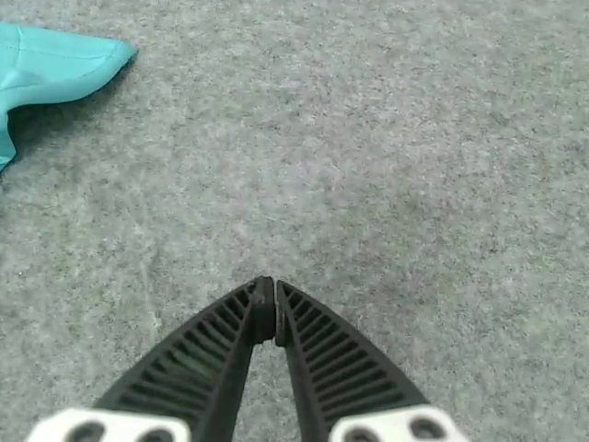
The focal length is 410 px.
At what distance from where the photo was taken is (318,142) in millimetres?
246

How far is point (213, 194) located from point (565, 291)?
0.195 m

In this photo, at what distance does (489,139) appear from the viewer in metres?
0.257

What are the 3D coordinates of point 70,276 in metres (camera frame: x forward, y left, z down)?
(0.201, 0.112, 0.027)

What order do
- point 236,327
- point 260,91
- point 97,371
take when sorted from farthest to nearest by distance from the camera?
point 260,91 → point 97,371 → point 236,327

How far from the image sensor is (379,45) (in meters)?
0.283

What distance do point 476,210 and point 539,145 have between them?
67 millimetres

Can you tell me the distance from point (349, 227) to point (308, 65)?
116mm

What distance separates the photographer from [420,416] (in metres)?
0.076

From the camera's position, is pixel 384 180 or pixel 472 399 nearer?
pixel 472 399

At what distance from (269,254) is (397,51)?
16.9cm

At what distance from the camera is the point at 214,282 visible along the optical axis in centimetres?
20.7

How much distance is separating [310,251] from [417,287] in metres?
0.058

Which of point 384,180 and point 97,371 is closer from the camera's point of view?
point 97,371

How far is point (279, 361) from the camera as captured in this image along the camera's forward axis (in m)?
0.194

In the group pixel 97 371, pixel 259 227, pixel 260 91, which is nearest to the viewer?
pixel 97 371

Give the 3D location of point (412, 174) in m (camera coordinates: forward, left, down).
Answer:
(0.242, -0.064, -0.027)

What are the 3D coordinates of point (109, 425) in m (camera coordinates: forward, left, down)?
(0.070, 0.032, 0.034)

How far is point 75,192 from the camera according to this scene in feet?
0.719

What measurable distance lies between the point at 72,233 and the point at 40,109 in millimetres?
84

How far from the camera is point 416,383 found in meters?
0.196

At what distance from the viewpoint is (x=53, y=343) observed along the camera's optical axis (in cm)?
18.9

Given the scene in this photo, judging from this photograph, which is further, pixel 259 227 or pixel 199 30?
pixel 199 30
